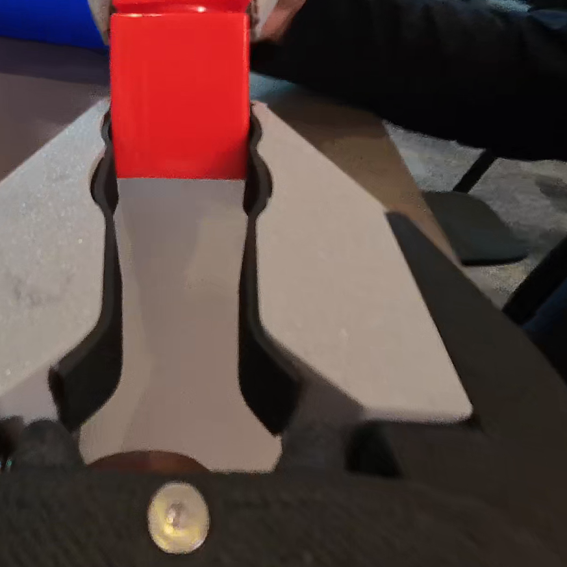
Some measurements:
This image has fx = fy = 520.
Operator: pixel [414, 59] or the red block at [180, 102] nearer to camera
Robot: The red block at [180, 102] is closest.
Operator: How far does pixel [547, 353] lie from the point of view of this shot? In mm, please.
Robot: Its depth is about 444 mm.
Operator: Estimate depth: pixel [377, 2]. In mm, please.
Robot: I'd say 317 mm.
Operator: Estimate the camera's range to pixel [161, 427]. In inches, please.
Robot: It's 7.8 in away.
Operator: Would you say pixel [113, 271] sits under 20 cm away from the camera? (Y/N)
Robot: Y
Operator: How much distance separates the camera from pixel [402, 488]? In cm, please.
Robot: 6.2 cm, roughly.
